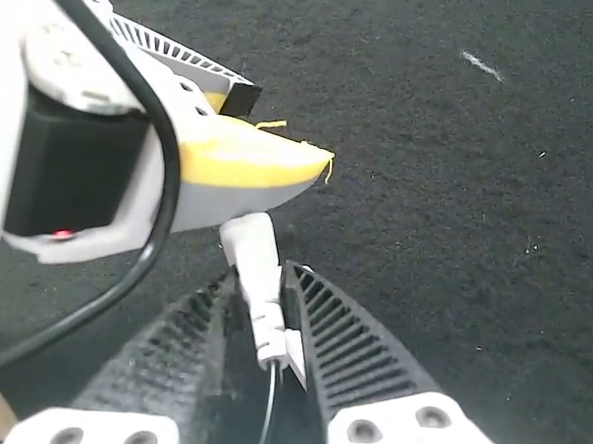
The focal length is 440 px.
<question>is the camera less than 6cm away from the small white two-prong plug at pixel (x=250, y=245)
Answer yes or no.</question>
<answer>no</answer>
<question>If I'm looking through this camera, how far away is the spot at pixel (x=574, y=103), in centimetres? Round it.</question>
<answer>around 29cm</answer>
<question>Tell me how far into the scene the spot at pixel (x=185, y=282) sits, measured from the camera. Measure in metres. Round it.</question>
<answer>around 0.21m</answer>
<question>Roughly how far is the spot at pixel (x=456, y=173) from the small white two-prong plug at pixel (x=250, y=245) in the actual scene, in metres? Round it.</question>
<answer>around 0.17m</answer>
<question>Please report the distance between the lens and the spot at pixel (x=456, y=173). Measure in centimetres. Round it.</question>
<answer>around 25cm</answer>
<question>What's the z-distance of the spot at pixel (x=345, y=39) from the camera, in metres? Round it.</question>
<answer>around 0.30m</answer>
